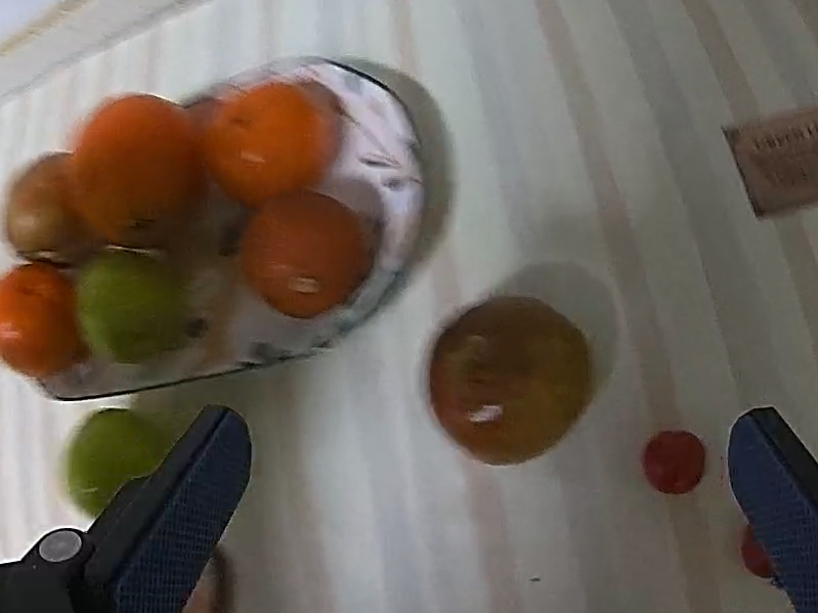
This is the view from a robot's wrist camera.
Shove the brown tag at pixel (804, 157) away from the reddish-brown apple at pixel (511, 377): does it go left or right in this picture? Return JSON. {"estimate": "right"}
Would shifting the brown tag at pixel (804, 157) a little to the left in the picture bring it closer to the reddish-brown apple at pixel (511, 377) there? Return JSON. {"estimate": "yes"}
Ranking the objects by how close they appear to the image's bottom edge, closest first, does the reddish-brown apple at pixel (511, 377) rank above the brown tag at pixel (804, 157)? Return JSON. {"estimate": "yes"}
